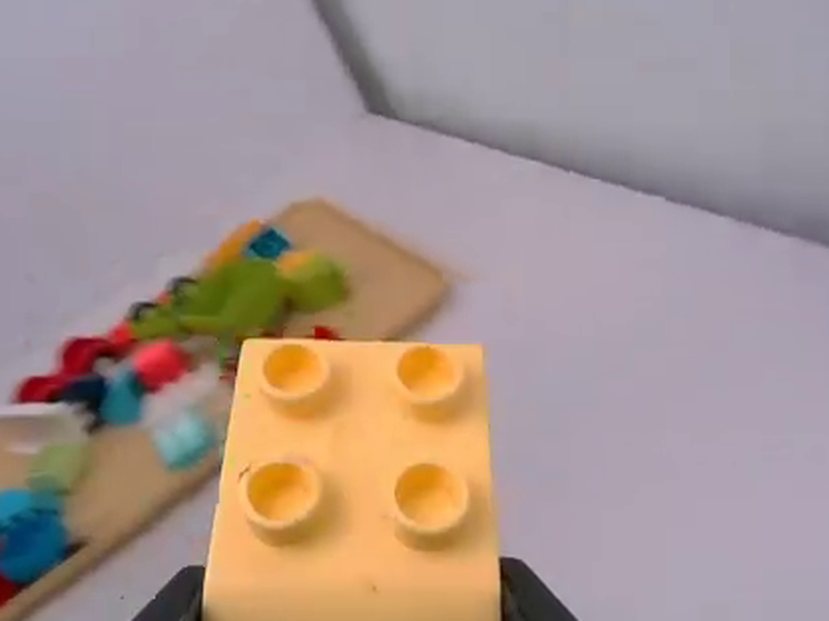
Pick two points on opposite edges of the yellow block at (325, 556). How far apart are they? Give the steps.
Physical size: about 3.0 cm
Endpoints: (209, 553), (496, 561)
Size in the image = sqrt((496 - 209)^2 + (561 - 553)^2) = 287 px
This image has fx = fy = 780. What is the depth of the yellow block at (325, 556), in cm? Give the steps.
Depth = focal length * physical size / size in the image = 780 * 3.0 / 287 = 8.2 cm
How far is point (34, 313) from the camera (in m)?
0.773
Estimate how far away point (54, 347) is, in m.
0.755
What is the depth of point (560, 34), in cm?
53.2
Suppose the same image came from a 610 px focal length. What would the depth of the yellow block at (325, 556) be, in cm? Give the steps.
Depth = focal length * physical size / size in the image = 610 * 3.0 / 287 = 6.4 cm
